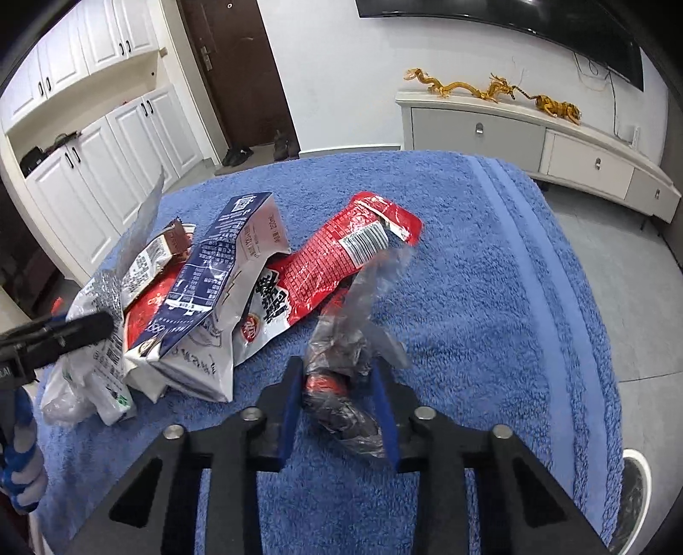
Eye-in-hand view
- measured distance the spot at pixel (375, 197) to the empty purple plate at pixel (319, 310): no empty purple plate in view
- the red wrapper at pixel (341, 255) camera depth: 15.3cm
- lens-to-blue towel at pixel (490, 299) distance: 13.0cm
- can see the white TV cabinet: true
